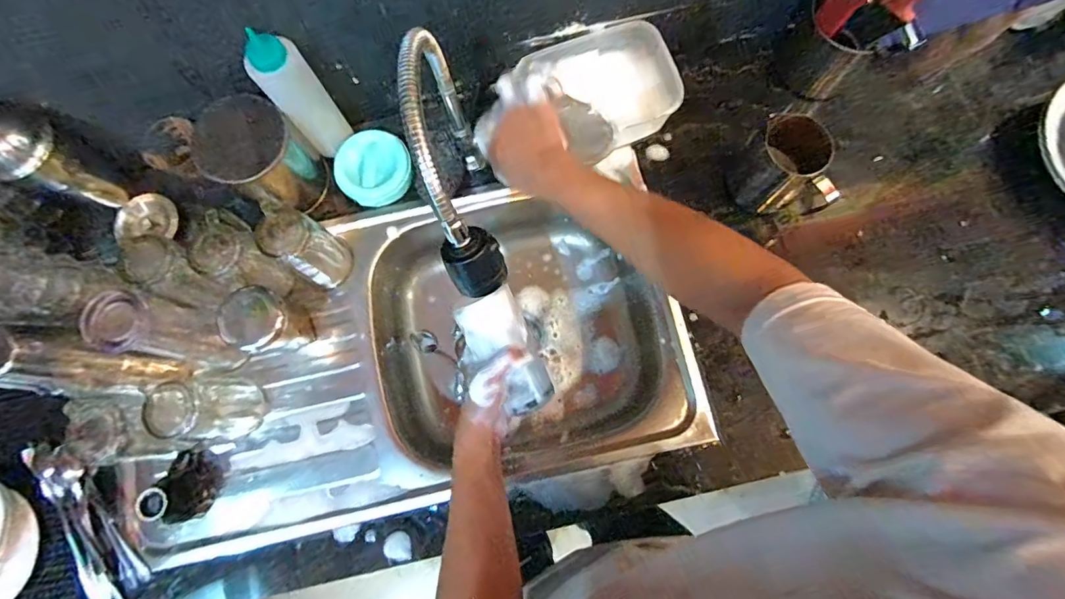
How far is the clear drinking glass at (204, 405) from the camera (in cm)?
56.2
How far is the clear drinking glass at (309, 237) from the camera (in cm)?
60.5
